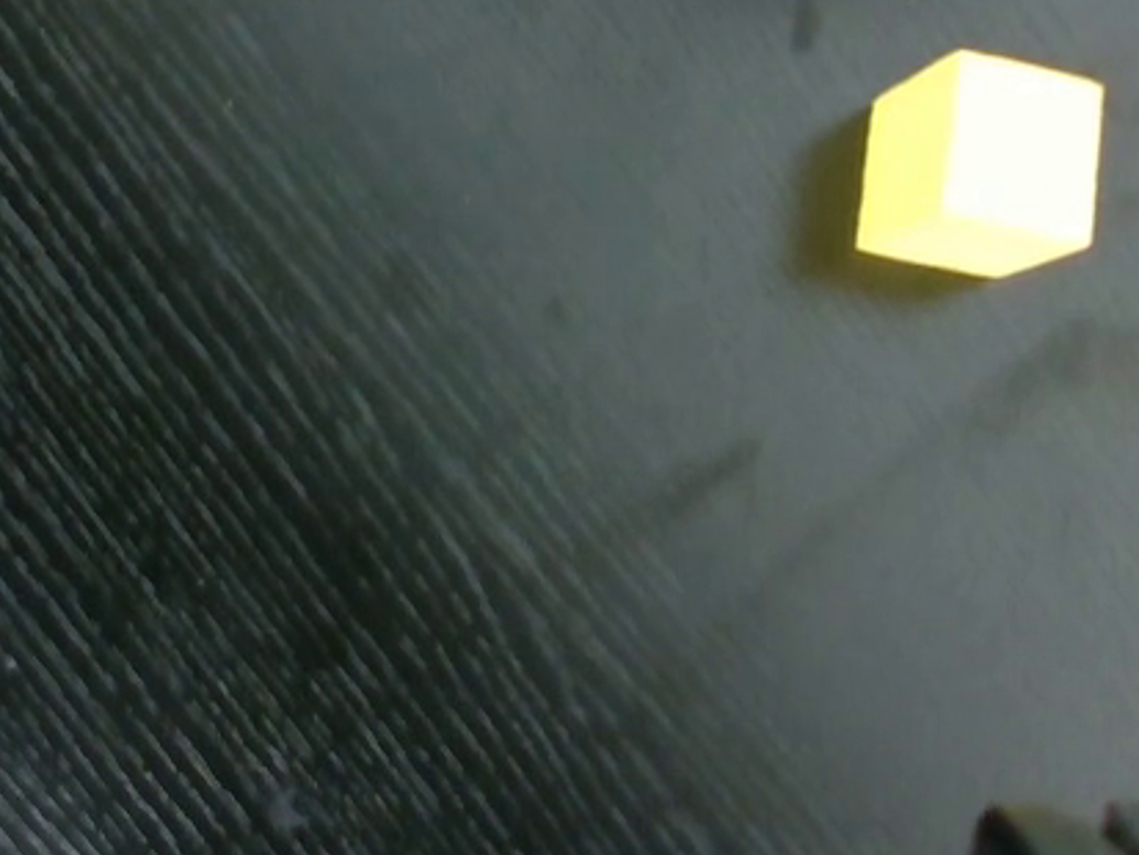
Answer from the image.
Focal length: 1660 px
Jaw opening for the yellow cube at column 985, row 142? Roughly is fine.

In reality, the yellow cube at column 985, row 142 is 2 inches wide.

what depth is the yellow cube at column 985, row 142 at
Roughly is fine.

Seen from the camera, the yellow cube at column 985, row 142 lies at a depth of 13 inches.

